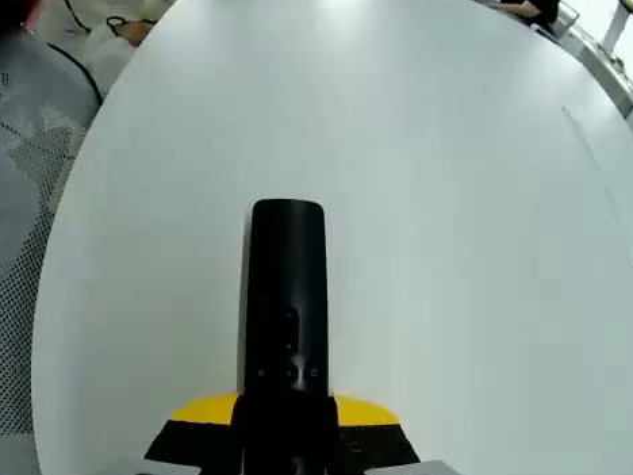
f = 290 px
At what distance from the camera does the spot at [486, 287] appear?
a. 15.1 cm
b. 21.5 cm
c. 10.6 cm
a
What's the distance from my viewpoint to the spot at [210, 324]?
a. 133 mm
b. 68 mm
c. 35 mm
a
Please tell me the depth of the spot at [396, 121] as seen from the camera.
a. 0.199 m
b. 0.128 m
a
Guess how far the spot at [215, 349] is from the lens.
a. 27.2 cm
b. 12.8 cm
b
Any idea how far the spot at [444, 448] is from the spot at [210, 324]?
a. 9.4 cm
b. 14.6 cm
b
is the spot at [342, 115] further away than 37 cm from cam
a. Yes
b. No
b
